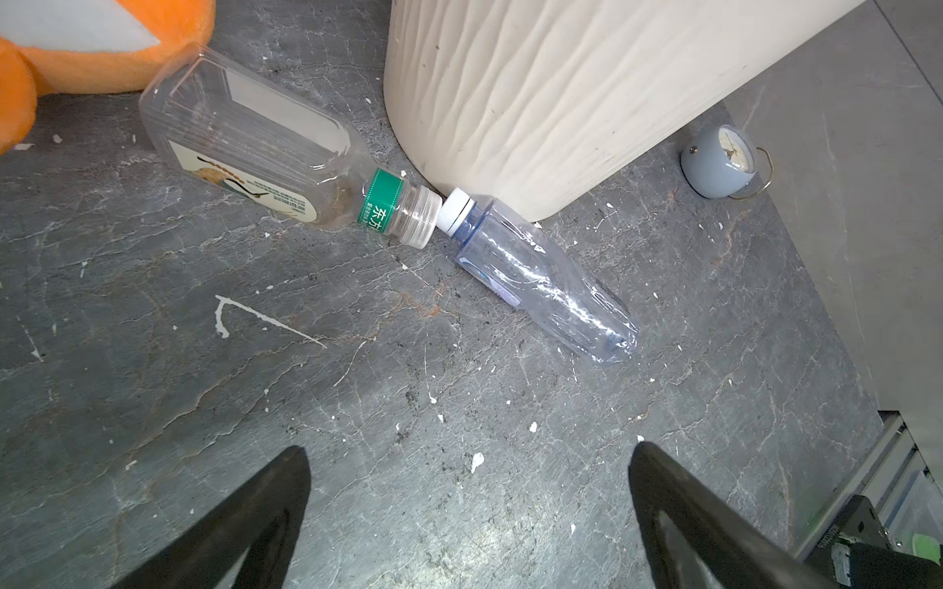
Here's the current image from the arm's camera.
In the end effector frame, the vertical misalignment between the approach axis and the plush at (90, 29) is 116 millimeters up.
The left-right offset of the plush at (90, 29) with respect to the end effector is 178 millimeters left.
